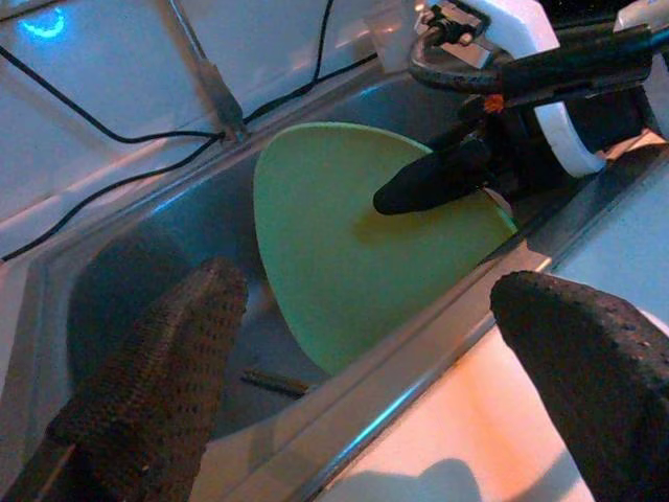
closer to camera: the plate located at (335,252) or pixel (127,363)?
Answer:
pixel (127,363)
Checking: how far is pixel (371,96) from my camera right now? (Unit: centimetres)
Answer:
52.7 centimetres
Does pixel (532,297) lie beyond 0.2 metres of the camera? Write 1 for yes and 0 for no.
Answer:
0
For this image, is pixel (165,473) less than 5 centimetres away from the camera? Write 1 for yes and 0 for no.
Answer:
0
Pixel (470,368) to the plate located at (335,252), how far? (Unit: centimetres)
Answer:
19.5 centimetres
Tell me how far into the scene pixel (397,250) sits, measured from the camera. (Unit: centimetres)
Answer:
28.3 centimetres
